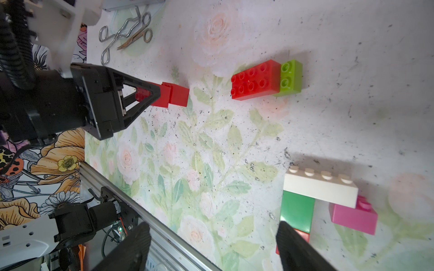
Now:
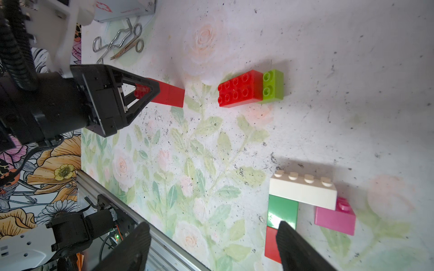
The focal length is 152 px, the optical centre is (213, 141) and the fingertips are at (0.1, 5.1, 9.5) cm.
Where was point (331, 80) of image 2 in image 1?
[353, 73]
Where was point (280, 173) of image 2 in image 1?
[295, 169]
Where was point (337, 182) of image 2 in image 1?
[356, 179]
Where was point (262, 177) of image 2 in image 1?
[274, 173]
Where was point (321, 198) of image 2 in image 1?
[340, 195]
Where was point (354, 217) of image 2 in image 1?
[376, 216]
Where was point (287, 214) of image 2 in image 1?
[303, 211]
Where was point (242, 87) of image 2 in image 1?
[259, 78]
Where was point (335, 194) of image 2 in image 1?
[356, 191]
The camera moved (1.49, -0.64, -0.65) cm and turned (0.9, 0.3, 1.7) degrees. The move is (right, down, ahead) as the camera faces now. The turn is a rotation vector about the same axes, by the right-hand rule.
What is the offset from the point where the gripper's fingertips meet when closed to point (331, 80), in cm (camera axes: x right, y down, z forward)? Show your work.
Match in image 1: (353, 73)
Lens distortion: small
With the camera's turn undone = (353, 73) rotated by (-0.9, -0.3, -1.7) degrees = (349, 72)
Parallax in x = 349 − 331 = 18 px
Pixels from centre = 349 − 213 = 136 px
Depth = (focal length × move right − pixels from centre × move ahead) / parallax = (152 × 1.49 − 136 × (-0.65)) / 18 = (226.48 − (-88.4)) / 18 = 314.88 / 18 = 17.5 cm
Right of the camera ≈ 13.6 cm
Down from the camera ≈ -6.5 cm
From the fingertips = (right, down, depth) − fingertips = (13.6, -6.5, 17.5) − (0.1, 5.1, 9.5) = (13.5, -11.6, 8.0) cm
Is that point where the fingertips would close? no
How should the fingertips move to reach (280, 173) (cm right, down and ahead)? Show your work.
Match in image 1: (295, 169)
Lens distortion: small
With the camera's turn undone = (295, 169) rotated by (-0.9, -0.3, -1.7) degrees = (295, 169)
Parallax in x = 295 − 280 = 15 px
Pixels from centre = 295 − 213 = 82 px
Depth = (focal length × move right − pixels from centre × move ahead) / parallax = (152 × 1.49 − 82 × (-0.65)) / 15 = (226.48 − (-53.3)) / 15 = 279.78 / 15 = 18.7 cm
Right of the camera ≈ 8.2 cm
Down from the camera ≈ 3.7 cm
From the fingertips = (right, down, depth) − fingertips = (8.2, 3.7, 18.7) − (0.1, 5.1, 9.5) = (8.1, -1.4, 9.2) cm
Is that point where the fingertips would close? no
